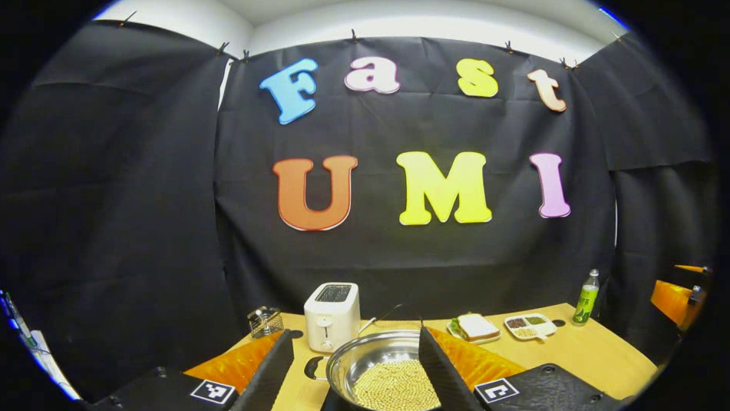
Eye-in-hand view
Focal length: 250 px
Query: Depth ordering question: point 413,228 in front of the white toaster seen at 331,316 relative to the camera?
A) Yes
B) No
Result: B
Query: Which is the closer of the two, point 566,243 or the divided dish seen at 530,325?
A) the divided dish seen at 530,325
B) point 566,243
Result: A
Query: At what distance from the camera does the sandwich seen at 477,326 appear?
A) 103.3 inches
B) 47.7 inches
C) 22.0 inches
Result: C
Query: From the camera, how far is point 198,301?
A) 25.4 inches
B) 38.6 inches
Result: A
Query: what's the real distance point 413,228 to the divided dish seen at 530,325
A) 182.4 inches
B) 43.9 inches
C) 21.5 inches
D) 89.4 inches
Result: C
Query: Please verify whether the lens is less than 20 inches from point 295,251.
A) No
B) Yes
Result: A
